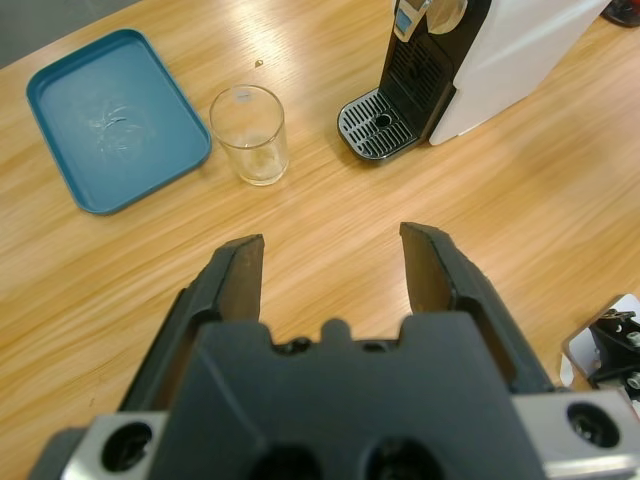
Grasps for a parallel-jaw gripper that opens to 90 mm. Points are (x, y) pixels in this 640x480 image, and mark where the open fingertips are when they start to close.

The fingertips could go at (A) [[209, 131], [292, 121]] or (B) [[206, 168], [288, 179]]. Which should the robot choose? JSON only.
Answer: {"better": "A", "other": "slips"}

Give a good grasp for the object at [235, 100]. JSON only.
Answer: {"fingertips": [[207, 138], [290, 114]]}

